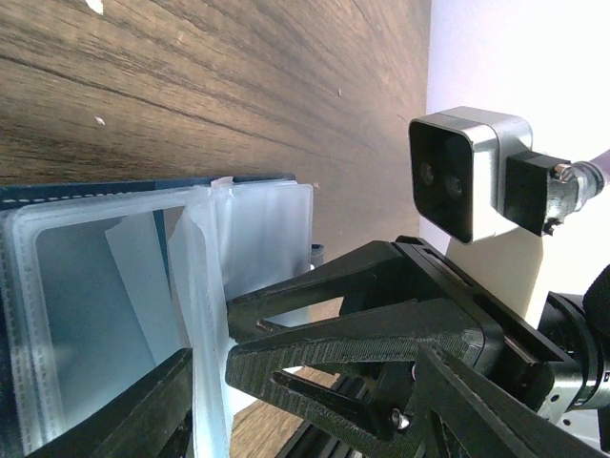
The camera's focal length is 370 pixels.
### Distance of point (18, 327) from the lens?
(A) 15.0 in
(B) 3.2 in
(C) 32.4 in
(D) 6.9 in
B

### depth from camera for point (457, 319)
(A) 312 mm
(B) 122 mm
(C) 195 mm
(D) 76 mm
B

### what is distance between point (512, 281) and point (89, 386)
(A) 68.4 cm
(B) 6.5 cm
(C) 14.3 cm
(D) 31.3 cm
C

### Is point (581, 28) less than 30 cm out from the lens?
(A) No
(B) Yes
A

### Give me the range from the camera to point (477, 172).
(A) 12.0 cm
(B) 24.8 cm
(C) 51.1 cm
A

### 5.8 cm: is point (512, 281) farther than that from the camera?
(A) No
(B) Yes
B

